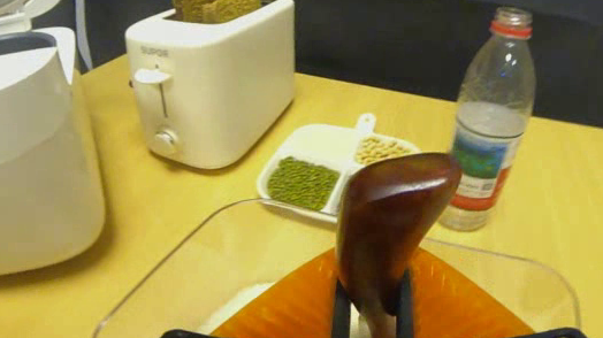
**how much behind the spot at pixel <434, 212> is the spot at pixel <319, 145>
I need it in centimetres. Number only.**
34.6

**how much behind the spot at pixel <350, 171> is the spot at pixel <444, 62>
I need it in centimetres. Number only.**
25.0

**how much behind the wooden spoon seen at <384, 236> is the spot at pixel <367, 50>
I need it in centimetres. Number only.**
58.8

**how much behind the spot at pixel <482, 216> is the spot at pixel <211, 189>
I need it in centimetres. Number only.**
6.0

